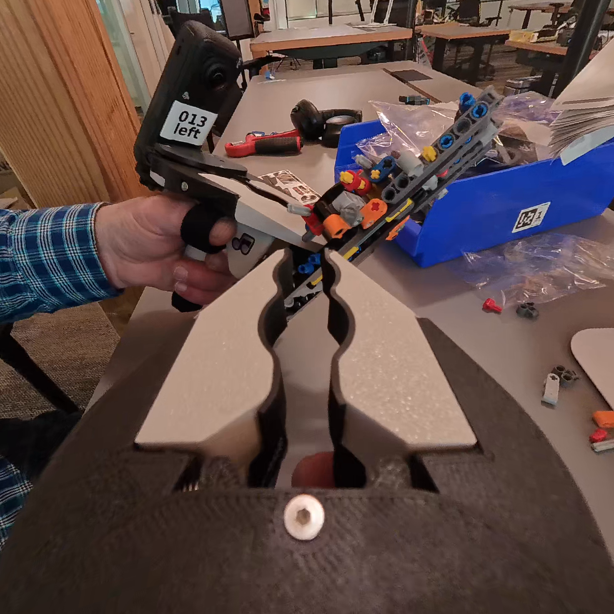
Estimate the true distance between the spot at <397, 34> and the spot at <13, 517>. Answer in a sentence.
The actual distance between the spot at <397, 34> and the spot at <13, 517> is close to 194.4 cm.
distance camera the spot at <589, 310>
Answer in a sentence.
The spot at <589, 310> is at a depth of 30.4 cm.
Nearer to camera: the spot at <199, 349>, or the spot at <13, 517>? Answer in a sentence.
Between the spot at <199, 349> and the spot at <13, 517>, the one more in the foreground is the spot at <199, 349>.
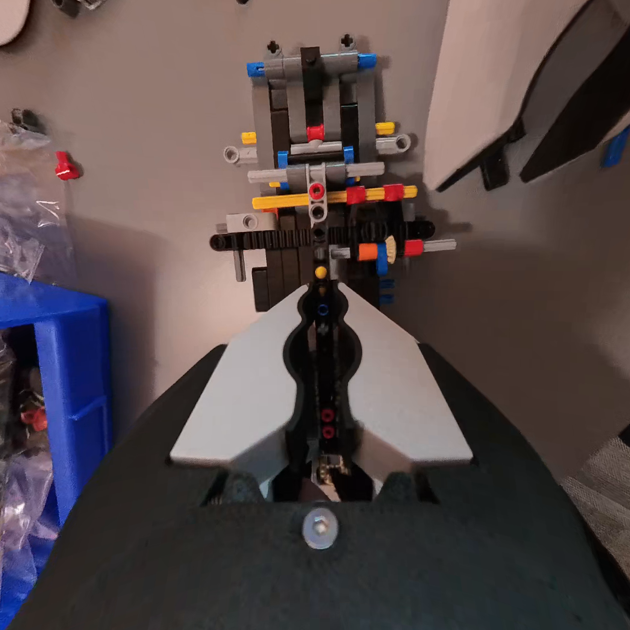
Estimate the true distance between the spot at <495, 341> and the spot at <410, 351>. Answer in a sentence.
The actual distance between the spot at <495, 341> and the spot at <410, 351> is close to 10.3 cm.
distance camera the spot at <410, 351>
Answer in a sentence.
The spot at <410, 351> is at a depth of 9.1 cm.
Nearer to camera: the spot at <316, 256>, or the spot at <466, 373>? Answer in a sentence.
Between the spot at <316, 256> and the spot at <466, 373>, the one more in the foreground is the spot at <316, 256>.
